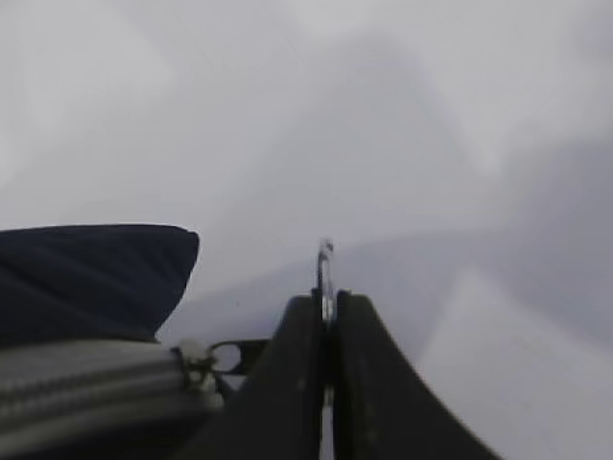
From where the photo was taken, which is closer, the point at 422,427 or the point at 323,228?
the point at 422,427

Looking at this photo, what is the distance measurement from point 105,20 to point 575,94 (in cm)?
32.9

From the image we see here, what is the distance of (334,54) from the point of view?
1.222 feet

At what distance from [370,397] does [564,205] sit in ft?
0.723

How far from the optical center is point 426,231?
0.293m

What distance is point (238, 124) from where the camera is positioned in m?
0.365

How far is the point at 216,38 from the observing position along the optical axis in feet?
1.366

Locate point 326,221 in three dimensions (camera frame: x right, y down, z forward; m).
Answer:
(0.010, -0.004, 0.311)

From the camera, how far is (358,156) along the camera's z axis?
0.328m

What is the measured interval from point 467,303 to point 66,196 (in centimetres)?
23.5

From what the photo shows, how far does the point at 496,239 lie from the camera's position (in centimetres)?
27.9

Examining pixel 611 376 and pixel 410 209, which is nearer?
pixel 611 376

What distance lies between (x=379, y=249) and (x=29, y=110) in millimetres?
271

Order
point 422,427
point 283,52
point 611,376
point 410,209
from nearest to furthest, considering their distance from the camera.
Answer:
1. point 422,427
2. point 611,376
3. point 410,209
4. point 283,52

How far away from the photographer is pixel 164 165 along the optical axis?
1.196 feet

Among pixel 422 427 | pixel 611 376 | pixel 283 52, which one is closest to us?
pixel 422 427

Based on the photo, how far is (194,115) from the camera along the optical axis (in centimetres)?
38.0

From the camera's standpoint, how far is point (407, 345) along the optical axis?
27.1cm

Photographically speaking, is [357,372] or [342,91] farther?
[342,91]

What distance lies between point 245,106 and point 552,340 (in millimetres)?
211

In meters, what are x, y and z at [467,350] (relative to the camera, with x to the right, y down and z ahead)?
(0.065, 0.048, 0.261)

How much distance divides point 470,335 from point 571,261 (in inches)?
2.02

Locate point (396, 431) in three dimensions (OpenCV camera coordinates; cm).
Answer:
(1.1, 2.3, 7.6)
